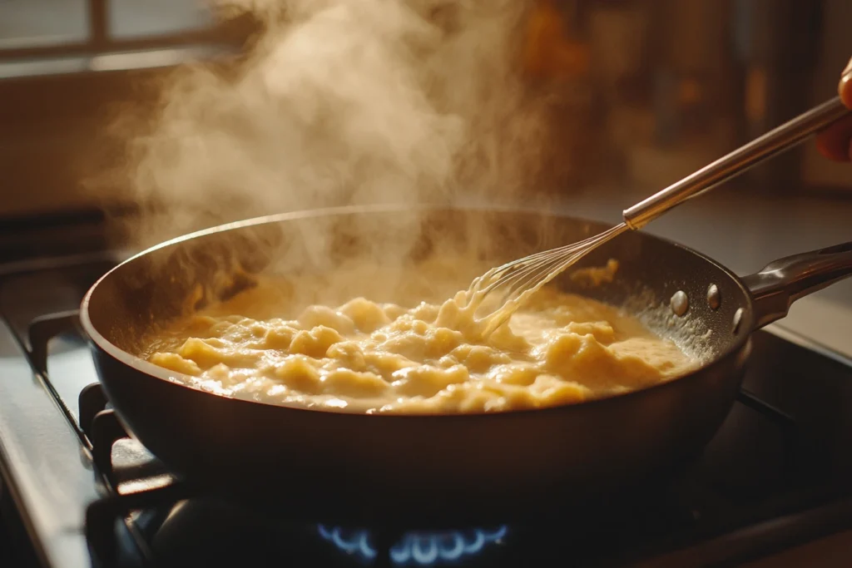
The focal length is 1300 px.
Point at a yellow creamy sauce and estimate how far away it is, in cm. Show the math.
Location: (413, 356)
Endpoints: (149, 352), (690, 360)
Size in pixels = √((690 - 149)² + (360 - 352)²) = 541 px
Real size ≈ 23.1 cm
Depth = focal length × real size / size in pixels = 1300 × 23.1 / 541 = 55.5 cm
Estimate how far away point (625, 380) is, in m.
0.54
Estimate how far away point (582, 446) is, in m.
0.43
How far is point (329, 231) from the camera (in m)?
0.69
